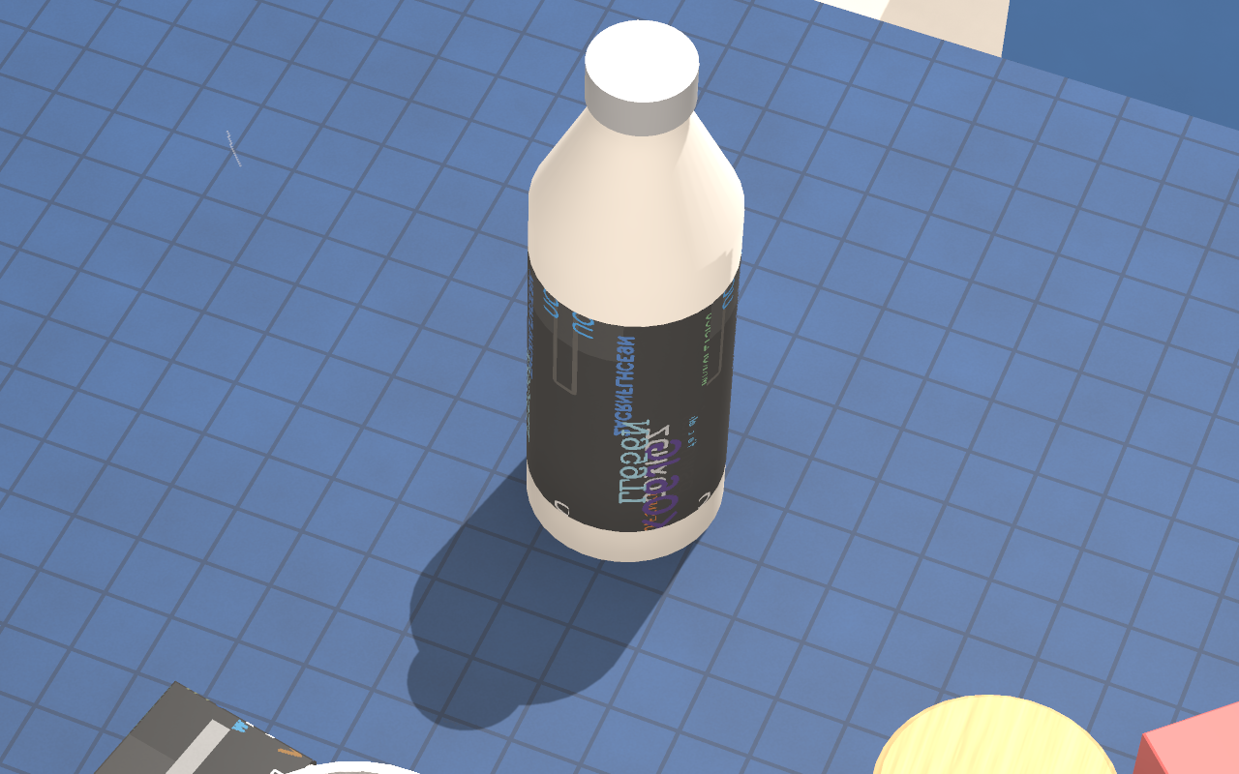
measured depth of the spot at pixel (746, 547): 110 centimetres
the spot at pixel (746, 547) → the bottle at (632, 307) length: 12 centimetres
camera proximity the bottle at (632, 307) vs the spot at pixel (766, 277): the bottle at (632, 307)
